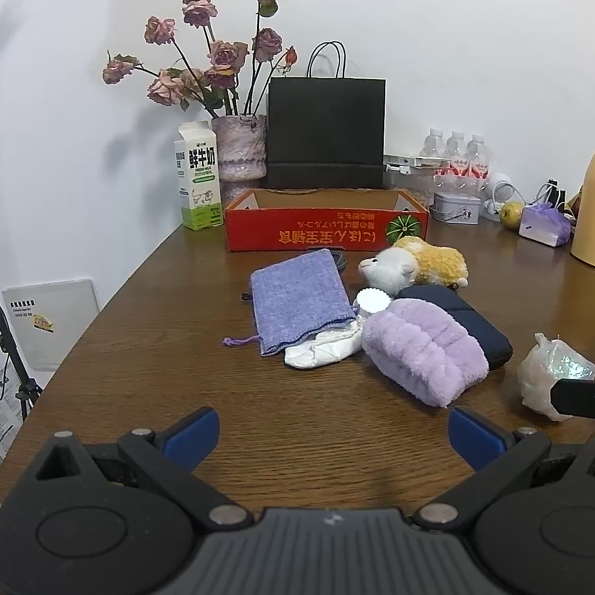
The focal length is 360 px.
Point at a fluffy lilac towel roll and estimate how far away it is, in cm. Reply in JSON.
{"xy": [425, 350], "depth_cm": 24.9}
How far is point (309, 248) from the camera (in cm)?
56.2
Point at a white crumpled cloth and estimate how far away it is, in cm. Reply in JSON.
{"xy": [322, 350], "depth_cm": 29.8}
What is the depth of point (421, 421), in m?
0.246
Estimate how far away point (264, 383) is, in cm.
28.0
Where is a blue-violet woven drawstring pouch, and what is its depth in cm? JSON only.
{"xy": [295, 302], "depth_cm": 36.2}
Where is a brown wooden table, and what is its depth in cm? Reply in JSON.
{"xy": [153, 366], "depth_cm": 29.1}
